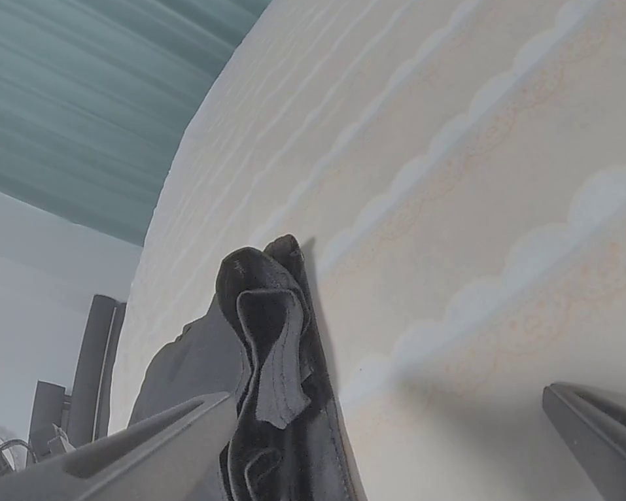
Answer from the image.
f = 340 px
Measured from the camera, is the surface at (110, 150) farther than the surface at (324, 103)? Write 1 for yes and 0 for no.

1

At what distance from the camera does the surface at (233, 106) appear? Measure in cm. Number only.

63.8

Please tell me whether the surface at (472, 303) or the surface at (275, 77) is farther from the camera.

surface at (275, 77)

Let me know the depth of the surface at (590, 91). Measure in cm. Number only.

8.9

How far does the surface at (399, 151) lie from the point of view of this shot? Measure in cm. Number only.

17.1

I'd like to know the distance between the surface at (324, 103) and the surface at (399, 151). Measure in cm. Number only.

13.3

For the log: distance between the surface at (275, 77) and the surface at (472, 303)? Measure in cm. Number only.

44.6

